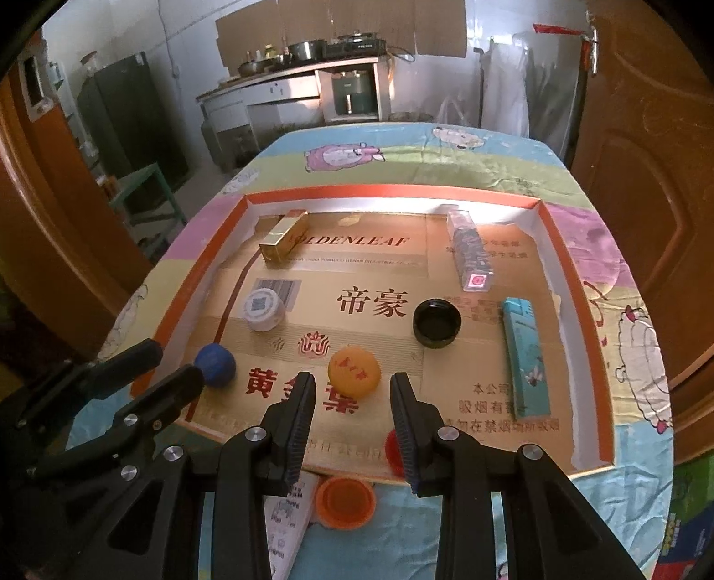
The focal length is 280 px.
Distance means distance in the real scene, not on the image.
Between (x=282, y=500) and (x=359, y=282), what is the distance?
6.07 inches

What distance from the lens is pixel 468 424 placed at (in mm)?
136

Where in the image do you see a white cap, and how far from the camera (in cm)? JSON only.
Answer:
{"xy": [263, 308], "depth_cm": 18.6}

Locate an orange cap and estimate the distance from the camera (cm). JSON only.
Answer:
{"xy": [345, 501], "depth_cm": 11.2}

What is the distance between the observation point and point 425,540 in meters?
0.098

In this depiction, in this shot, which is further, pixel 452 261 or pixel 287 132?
pixel 287 132

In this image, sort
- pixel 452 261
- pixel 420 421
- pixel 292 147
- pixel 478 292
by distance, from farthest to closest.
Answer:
pixel 292 147, pixel 452 261, pixel 478 292, pixel 420 421

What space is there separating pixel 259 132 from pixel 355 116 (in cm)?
66.3

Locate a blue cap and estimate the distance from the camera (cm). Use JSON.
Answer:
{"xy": [215, 359], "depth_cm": 16.7}

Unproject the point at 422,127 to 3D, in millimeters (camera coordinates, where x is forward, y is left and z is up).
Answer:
(440, -118, 295)

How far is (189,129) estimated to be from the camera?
78.27 inches

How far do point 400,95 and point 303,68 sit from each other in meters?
0.722

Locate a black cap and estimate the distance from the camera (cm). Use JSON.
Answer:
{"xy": [437, 323], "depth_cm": 16.8}

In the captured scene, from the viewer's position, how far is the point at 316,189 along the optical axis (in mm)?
258

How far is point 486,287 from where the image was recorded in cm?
18.6

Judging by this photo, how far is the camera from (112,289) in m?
0.227

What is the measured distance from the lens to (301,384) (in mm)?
107

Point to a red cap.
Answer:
(393,451)

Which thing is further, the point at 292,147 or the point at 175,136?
the point at 175,136

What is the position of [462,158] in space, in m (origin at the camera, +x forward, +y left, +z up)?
(0.345, -0.147, 0.185)

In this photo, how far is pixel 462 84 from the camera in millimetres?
1394

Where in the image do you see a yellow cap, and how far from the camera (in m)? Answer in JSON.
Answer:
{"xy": [354, 370], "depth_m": 0.153}

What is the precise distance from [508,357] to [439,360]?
0.046 m
